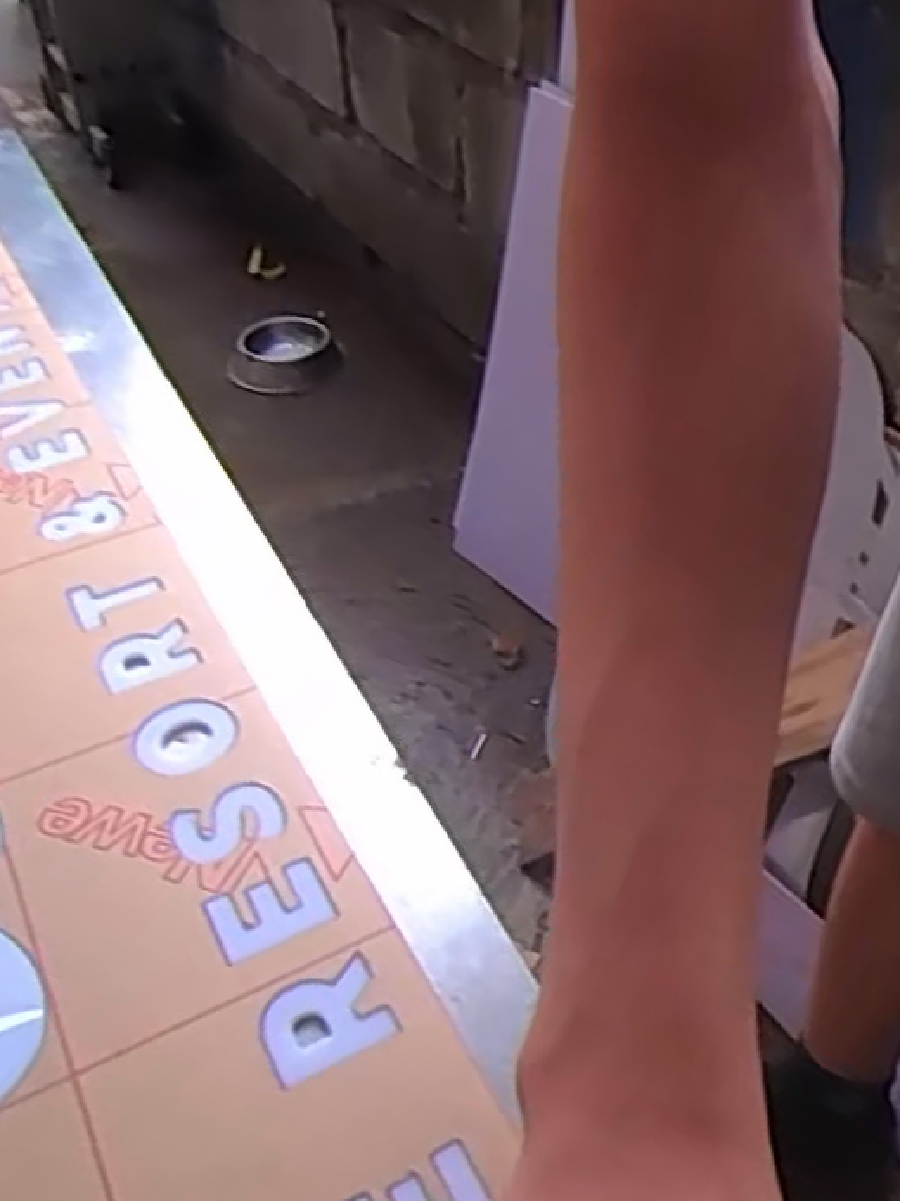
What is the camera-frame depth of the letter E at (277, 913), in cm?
30.0
